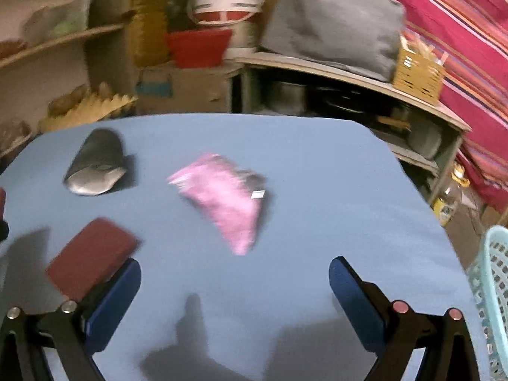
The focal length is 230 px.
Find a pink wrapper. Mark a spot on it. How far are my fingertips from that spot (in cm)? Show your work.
Where the fingertips would meet: pixel (235, 254), depth ≈ 12.9 cm
Pink wrapper: pixel (226, 200), depth ≈ 18.6 cm
Forward = object depth - fingertip depth = 18.6 - 12.9 = 5.7 cm
Right of the fingertips ≈ -0.7 cm
Down from the fingertips ≈ -2.9 cm
Straight-line distance = √(forward² + right² + down²) = √(5.7² + (-0.7)² + (-2.9)²) = 6.4 cm
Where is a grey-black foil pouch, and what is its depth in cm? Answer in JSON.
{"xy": [98, 166], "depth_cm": 23.8}
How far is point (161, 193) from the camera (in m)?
0.24
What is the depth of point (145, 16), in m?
0.62
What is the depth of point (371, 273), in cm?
16.2
